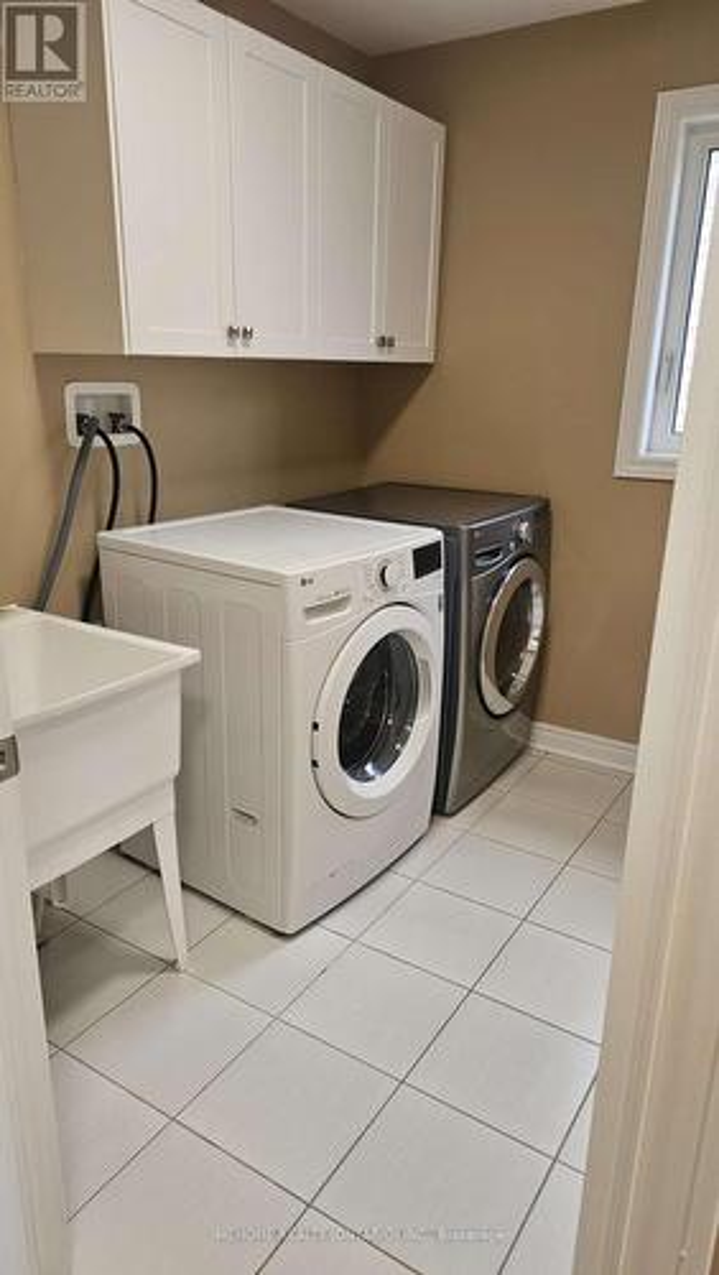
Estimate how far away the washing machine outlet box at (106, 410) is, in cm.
202.5
